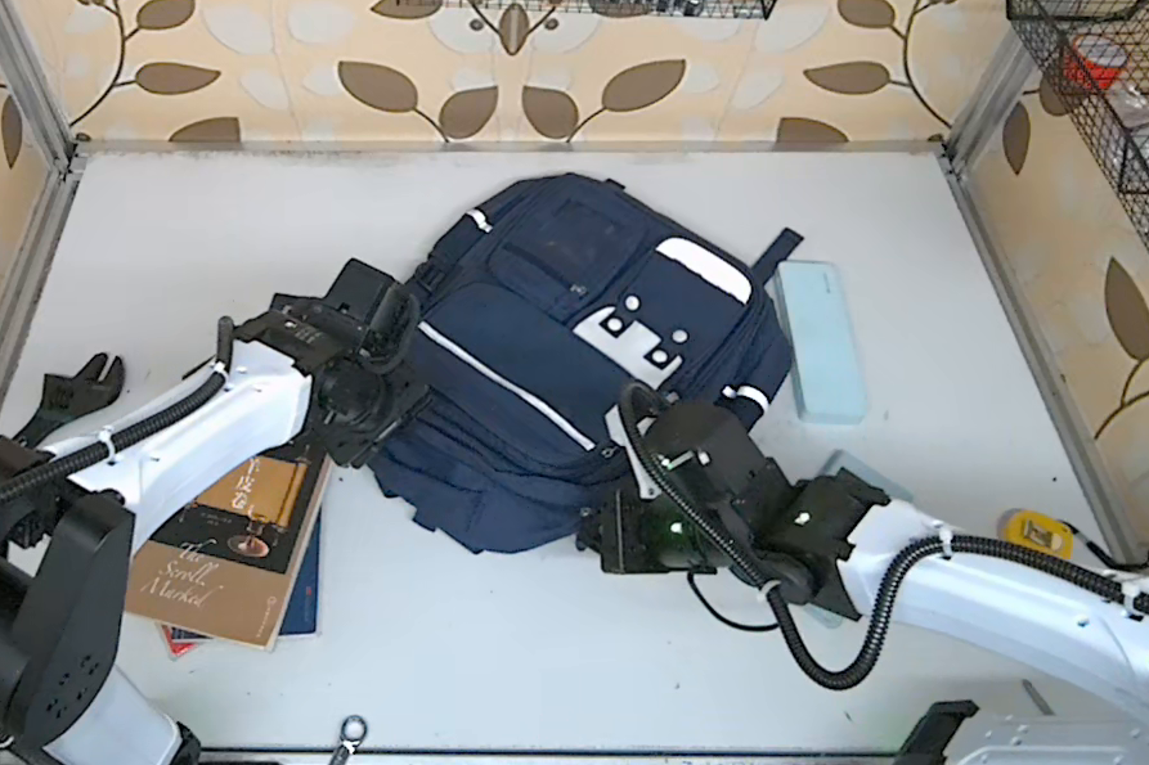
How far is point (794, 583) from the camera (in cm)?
60.5
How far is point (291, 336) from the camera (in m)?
0.657
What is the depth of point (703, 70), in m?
1.179
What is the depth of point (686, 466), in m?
0.661
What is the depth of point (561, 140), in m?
1.263
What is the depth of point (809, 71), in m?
1.176
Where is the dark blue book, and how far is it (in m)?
(304, 598), 0.851 m
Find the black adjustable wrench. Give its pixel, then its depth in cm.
(95, 386), 99.9 cm
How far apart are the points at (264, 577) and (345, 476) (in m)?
0.129
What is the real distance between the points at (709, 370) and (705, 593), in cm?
27.7
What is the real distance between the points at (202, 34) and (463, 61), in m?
0.316
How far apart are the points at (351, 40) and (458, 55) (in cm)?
13.0
